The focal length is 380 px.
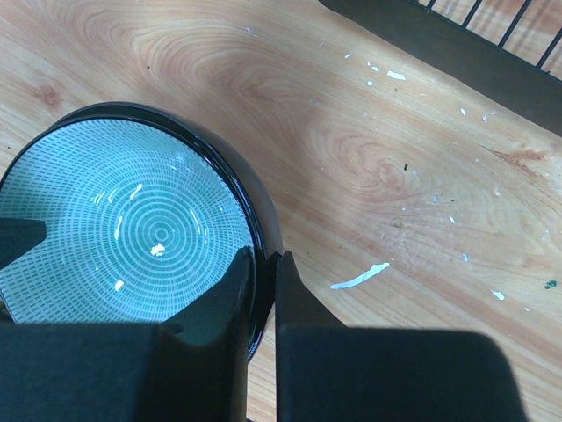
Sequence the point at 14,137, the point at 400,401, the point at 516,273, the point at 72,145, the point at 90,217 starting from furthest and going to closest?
1. the point at 14,137
2. the point at 516,273
3. the point at 90,217
4. the point at 72,145
5. the point at 400,401

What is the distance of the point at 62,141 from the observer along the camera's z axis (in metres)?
0.145

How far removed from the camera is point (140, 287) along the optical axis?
172 mm

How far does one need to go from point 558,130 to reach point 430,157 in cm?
5.8

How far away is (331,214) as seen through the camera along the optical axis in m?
0.204

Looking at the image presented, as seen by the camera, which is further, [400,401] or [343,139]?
[343,139]

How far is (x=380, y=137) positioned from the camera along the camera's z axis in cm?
19.5

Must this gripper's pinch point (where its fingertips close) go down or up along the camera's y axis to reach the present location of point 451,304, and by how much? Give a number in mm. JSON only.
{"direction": "down", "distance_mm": 31}

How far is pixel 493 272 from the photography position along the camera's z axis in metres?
0.195

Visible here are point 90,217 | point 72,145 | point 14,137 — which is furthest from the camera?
point 14,137

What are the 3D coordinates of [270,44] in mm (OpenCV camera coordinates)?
(-6, -88, 199)

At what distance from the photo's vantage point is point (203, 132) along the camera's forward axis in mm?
142

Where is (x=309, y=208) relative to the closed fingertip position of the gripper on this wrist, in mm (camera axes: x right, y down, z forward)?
(21, -20, 57)

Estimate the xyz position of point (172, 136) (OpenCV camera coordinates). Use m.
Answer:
(-0.040, -0.027, 0.138)

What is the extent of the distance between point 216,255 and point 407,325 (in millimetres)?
113

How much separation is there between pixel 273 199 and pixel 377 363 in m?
0.177

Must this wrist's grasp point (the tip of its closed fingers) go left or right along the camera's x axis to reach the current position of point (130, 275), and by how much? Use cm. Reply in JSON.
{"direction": "left", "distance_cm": 6.4}

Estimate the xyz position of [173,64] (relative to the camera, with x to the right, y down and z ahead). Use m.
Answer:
(-0.060, -0.081, 0.208)

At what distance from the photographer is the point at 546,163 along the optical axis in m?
0.184

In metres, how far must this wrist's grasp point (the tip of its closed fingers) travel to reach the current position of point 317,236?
0.063

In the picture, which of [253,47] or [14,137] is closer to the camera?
[253,47]

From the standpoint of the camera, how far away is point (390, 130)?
19.4 centimetres

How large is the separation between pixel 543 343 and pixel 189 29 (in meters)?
0.251

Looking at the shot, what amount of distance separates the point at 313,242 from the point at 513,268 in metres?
0.104

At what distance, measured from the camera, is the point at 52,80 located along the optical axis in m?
0.221

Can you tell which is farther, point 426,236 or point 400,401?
point 426,236

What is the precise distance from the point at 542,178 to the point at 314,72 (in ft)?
0.413
